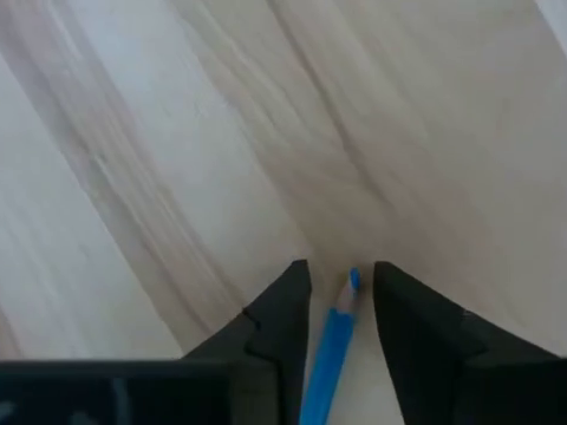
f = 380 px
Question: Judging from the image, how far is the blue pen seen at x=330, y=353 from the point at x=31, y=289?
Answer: ~8.4 cm.

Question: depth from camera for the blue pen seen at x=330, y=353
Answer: ~10.6 cm.

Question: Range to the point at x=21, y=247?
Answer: ~10.7 cm.

